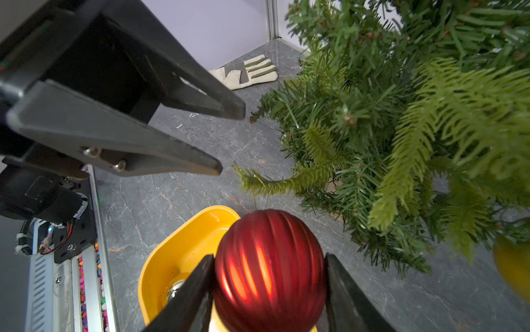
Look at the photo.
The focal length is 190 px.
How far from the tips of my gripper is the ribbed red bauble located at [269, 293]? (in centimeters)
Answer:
Approximately 2.6 centimeters.
